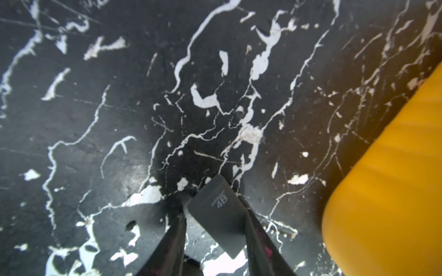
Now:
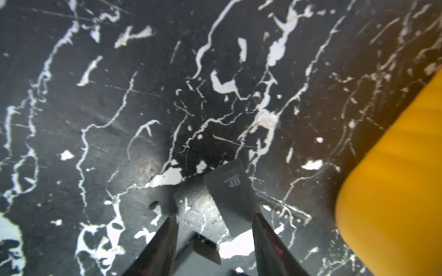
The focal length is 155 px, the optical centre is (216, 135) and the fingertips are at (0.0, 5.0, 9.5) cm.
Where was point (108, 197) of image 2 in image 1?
[80, 218]
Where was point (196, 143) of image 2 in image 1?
[176, 160]
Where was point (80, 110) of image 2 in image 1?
[46, 126]
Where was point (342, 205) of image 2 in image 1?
[328, 219]
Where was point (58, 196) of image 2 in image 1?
[22, 219]
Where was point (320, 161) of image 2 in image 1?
[306, 176]
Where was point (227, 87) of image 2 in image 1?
[208, 101]
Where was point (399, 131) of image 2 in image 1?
[383, 146]
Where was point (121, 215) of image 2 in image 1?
[95, 237]
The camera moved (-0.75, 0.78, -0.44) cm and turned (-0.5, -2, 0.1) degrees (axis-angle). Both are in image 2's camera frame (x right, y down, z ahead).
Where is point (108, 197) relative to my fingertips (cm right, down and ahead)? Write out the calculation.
Match in image 1: (80, 218)
Lens distortion: small
Corrected for the turn = (80, 218) rotated by (0.5, 2, -0.1) degrees = (90, 214)
Shift in x = 90 - 108 = -18 px
Pixels from centre = 90 - 216 = -126 px
Depth = (focal length * move right - pixels from centre * move ahead) / shift = (155 * (-0.75) - (-126) * (-0.44)) / (-18) = (-116.25 - 55.44) / (-18) = -171.69 / (-18) = 9.5 cm
Right of the camera: about -6.6 cm
Down from the camera: about 3.6 cm
From the fingertips = (right, down, depth) - fingertips = (-6.6, 3.6, 9.5) - (0.0, 5.0, 9.5) = (-6.6, -1.4, 0.0) cm
Would closing now pinch that exact spot? no
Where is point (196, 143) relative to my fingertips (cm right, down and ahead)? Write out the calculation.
Match in image 1: (176, 160)
Lens distortion: small
Corrected for the turn = (176, 160) rotated by (0.5, 2, -0.1) degrees = (182, 158)
Shift in y = 158 - 143 = 15 px
Pixels from centre = 158 - 135 = 23 px
Depth = (focal length * move down - pixels from centre * move ahead) / shift = (155 * 0.78 - 23 * (-0.44)) / 15 = (120.9 - (-10.12)) / 15 = 131.02 / 15 = 8.7 cm
Right of the camera = (x - centre x) * depth / focal length = (196 - 216) * 8.7 / 155 = -1.1 cm
Down from the camera = (y - centre y) * depth / focal length = (143 - 135) * 8.7 / 155 = 0.4 cm
From the fingertips = (right, down, depth) - fingertips = (-1.1, 0.4, 8.7) - (0.0, 5.0, 9.5) = (-1.1, -4.6, -0.8) cm
Would closing now pinch that exact spot? no
